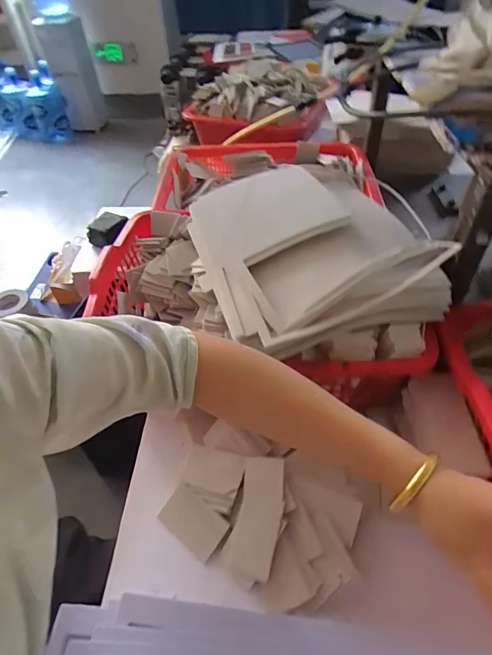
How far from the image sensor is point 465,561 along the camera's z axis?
0.948 ft

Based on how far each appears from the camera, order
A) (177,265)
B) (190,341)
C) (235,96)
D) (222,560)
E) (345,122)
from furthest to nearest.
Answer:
(235,96) > (345,122) > (177,265) > (222,560) > (190,341)

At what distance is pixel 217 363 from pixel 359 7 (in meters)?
2.555

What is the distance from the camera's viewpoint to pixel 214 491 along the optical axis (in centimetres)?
53.0

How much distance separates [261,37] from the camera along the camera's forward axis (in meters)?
2.144

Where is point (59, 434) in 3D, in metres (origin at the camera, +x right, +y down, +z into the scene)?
(-0.141, 0.081, 0.308)

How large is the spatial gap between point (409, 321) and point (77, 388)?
394 millimetres

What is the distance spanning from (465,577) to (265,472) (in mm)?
238

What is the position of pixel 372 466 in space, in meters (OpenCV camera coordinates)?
(0.101, 0.112, 0.326)

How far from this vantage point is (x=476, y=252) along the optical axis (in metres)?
0.497

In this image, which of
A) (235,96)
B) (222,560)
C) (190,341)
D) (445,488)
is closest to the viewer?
(445,488)

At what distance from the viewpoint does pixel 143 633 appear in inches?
14.83

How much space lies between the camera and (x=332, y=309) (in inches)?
18.09

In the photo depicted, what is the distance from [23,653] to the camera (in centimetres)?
27.4

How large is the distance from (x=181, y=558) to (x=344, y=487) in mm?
222

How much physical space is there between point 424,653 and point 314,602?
0.131 m

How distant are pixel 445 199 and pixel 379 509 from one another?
748mm

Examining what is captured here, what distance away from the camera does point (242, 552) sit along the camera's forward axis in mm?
492

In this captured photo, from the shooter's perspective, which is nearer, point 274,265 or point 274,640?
point 274,640

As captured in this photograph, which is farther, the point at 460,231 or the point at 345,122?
the point at 345,122

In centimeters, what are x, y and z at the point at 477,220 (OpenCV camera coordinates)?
(26.6, -12.3, 46.7)

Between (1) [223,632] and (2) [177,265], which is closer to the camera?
(1) [223,632]

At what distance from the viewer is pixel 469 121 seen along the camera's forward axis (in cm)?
56.9
